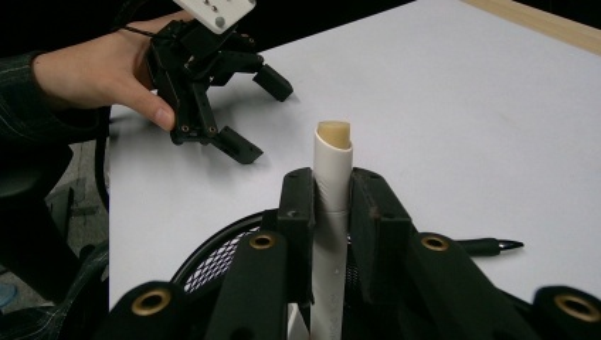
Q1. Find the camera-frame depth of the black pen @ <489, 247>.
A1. About 193mm

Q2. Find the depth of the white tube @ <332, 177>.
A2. About 96mm

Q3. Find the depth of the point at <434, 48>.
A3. About 370mm

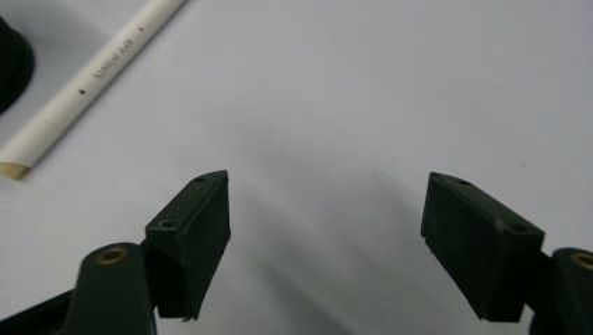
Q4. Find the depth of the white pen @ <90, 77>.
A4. About 149mm

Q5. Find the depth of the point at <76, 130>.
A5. About 147mm

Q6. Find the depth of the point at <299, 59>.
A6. About 171mm

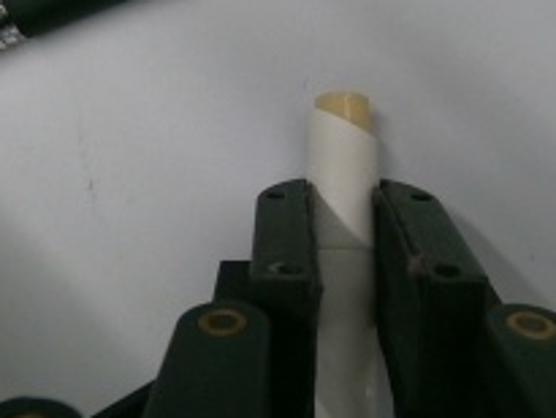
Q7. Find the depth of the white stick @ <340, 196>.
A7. About 92mm

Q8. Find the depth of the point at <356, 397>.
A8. About 85mm

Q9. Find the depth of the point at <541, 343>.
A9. About 65mm

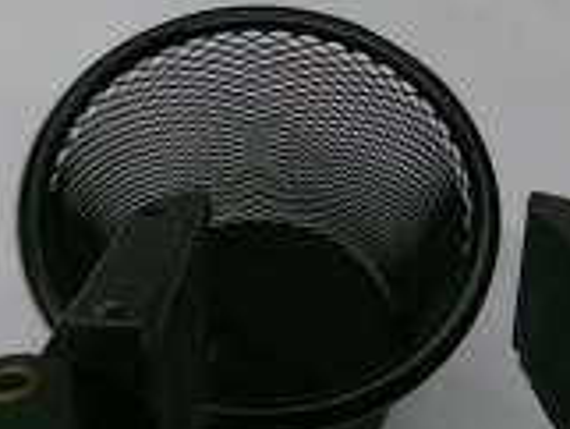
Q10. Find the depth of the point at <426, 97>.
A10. About 156mm

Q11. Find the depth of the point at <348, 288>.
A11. About 233mm

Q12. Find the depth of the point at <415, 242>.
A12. About 193mm

